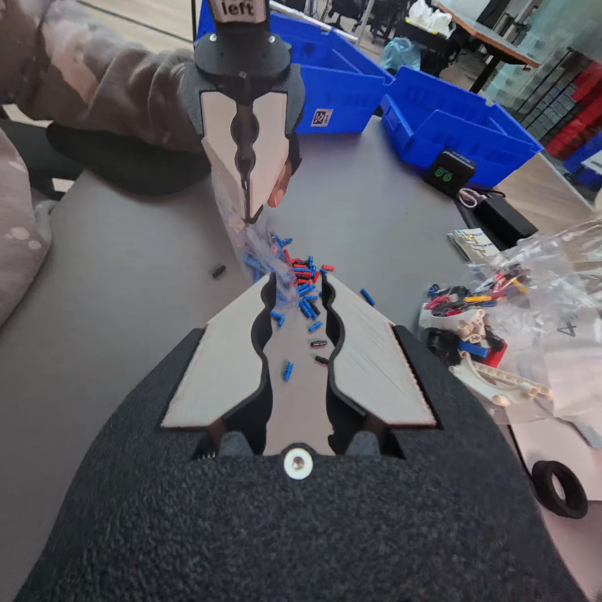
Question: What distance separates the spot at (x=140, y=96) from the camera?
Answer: 10.4 inches

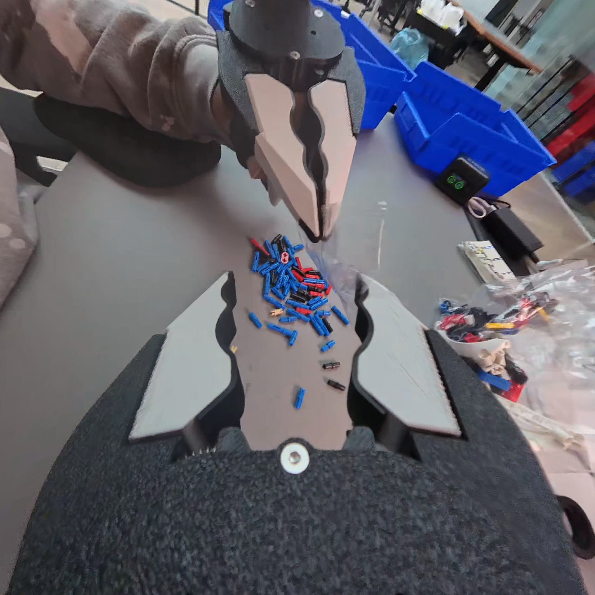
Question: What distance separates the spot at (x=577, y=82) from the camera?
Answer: 137.5 inches

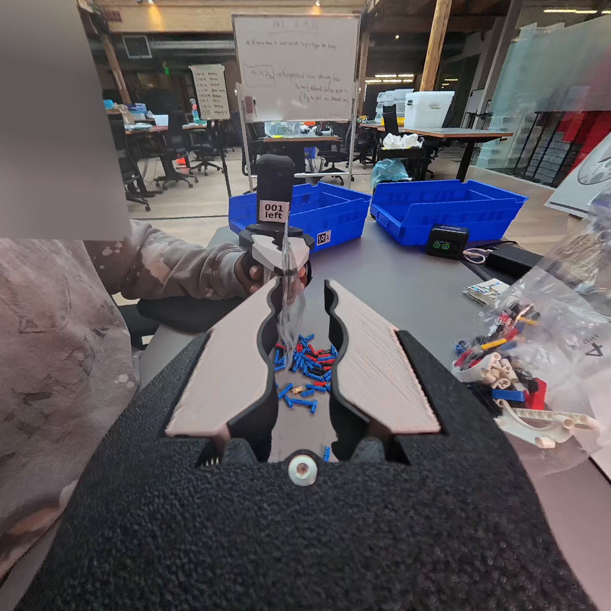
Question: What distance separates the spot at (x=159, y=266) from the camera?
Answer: 15.6 inches

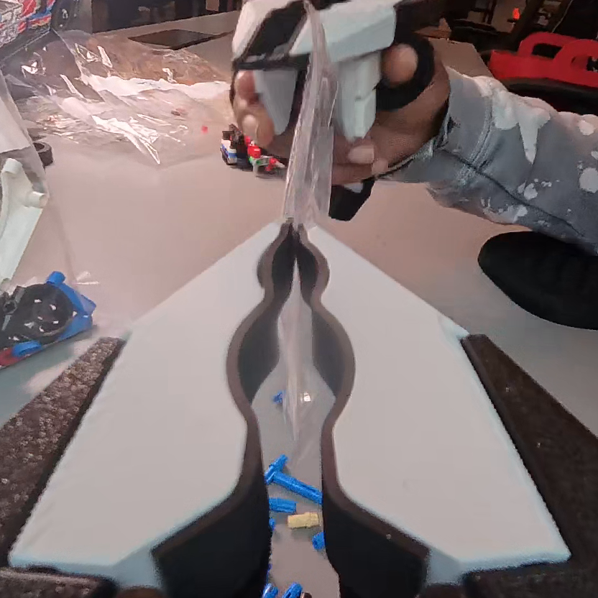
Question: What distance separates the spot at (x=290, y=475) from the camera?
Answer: 10.2 inches

